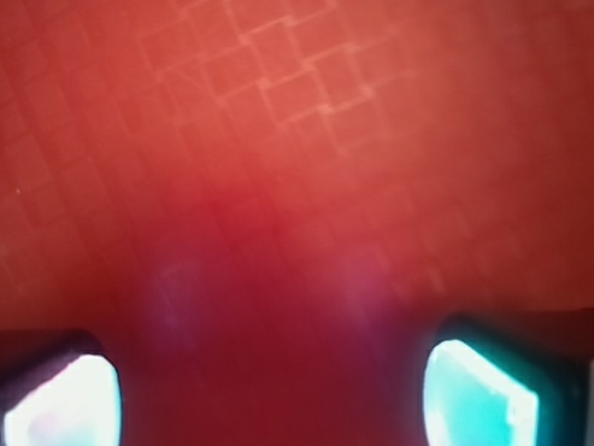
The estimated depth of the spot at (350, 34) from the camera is 3.4 inches.
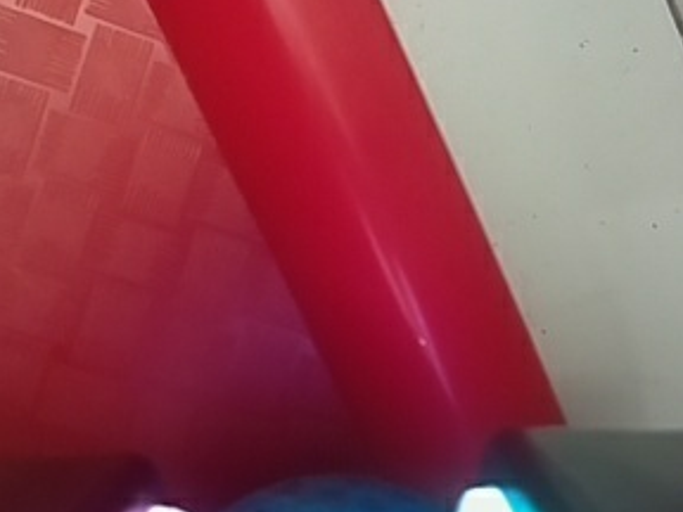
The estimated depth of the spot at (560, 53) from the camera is 4.2 inches.
